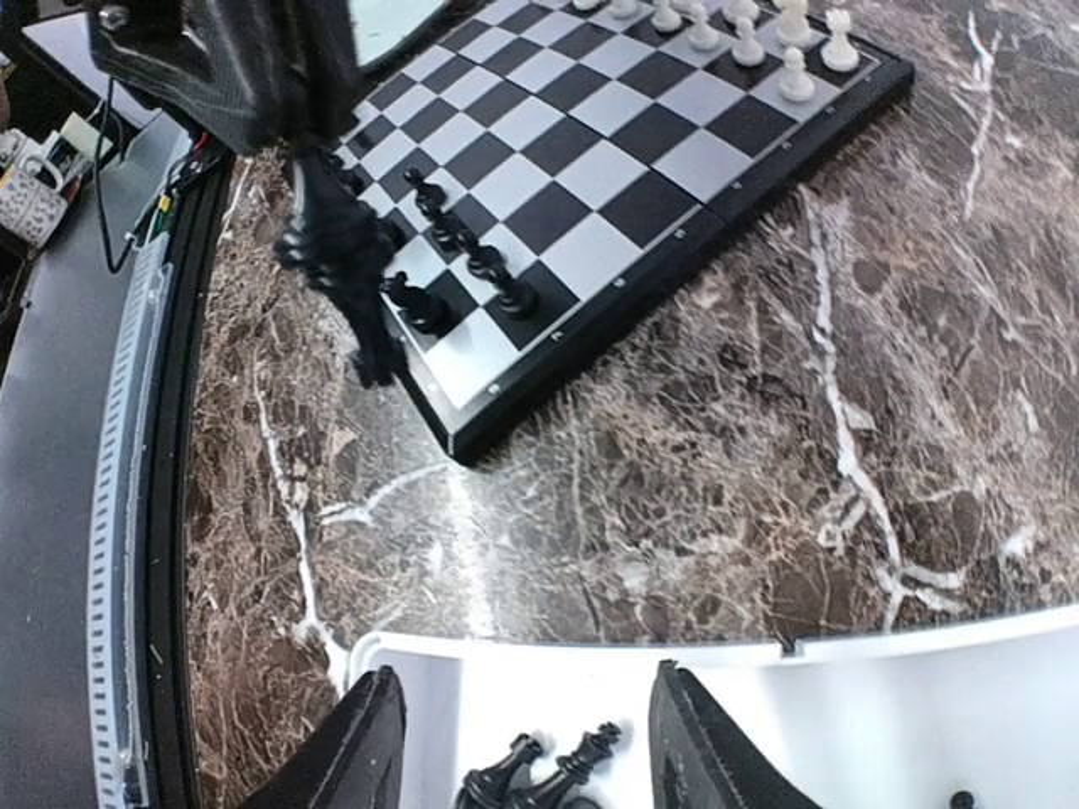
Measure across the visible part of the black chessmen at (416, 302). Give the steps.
Actual size ≈ 2.7 cm
Endpoints: (393, 279), (439, 324)
Apparent size = √((439 − 393)² + (324 − 279)²) = 64 px
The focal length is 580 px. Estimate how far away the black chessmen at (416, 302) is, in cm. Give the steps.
Depth = focal length × actual size ÷ apparent size = 580 × 2.7 ÷ 64 = 24.5 cm
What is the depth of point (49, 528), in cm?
36.6
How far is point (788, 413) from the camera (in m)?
0.190
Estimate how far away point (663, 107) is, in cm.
24.2
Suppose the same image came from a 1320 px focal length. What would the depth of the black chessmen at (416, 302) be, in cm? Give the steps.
Depth = focal length × actual size ÷ apparent size = 1320 × 2.7 ÷ 64 = 55.7 cm
